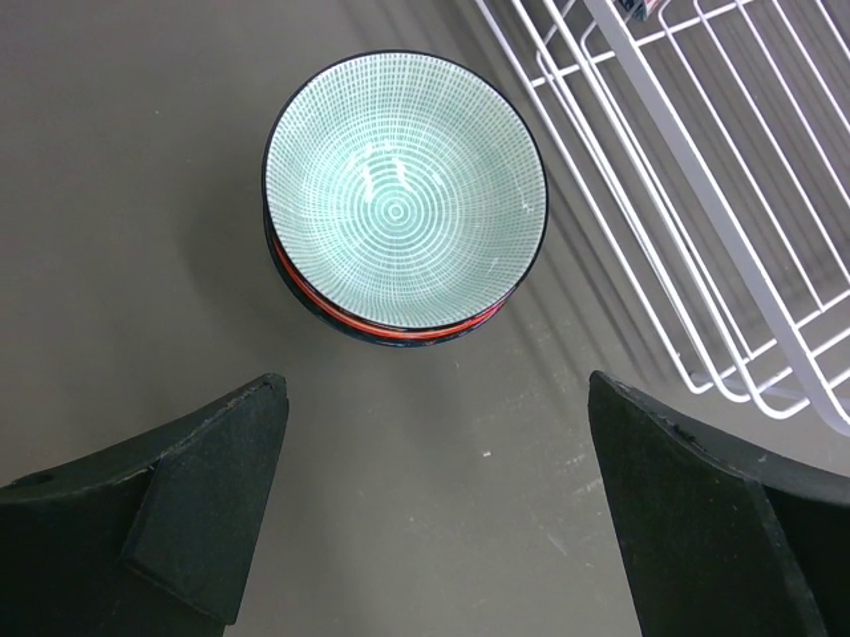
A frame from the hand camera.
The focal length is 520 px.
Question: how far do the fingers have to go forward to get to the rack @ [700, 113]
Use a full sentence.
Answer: For the fingertips to be even with the rack, the arm must advance 222mm.

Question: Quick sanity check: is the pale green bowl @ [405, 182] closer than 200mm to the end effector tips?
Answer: yes

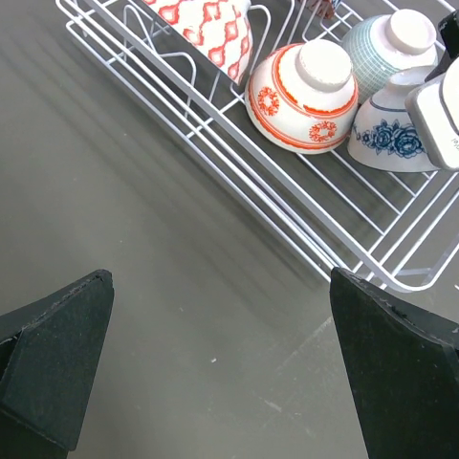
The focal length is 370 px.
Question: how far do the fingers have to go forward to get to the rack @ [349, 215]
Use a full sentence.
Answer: For the fingertips to be even with the rack, the arm must advance 168mm.

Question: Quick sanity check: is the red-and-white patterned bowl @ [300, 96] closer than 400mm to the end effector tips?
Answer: yes

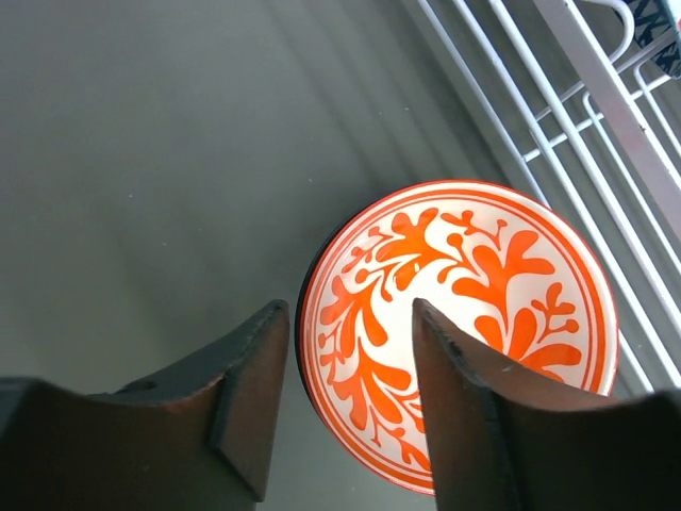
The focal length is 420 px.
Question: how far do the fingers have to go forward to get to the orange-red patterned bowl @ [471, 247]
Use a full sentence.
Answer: For the fingertips to be even with the orange-red patterned bowl, the arm must advance 34mm.

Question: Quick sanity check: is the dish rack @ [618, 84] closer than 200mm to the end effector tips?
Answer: yes

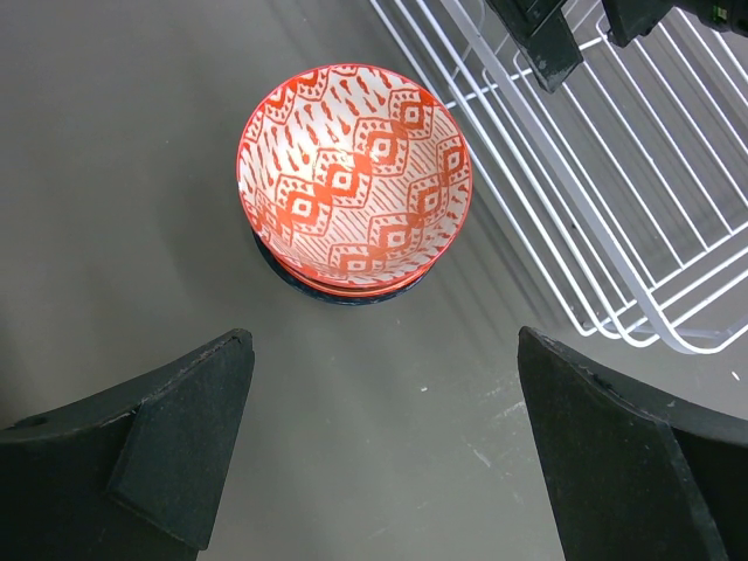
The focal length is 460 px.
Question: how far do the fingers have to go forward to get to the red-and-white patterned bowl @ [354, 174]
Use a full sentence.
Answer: For the fingertips to be even with the red-and-white patterned bowl, the arm must advance 142mm.

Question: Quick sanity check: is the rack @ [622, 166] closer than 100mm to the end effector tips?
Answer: no

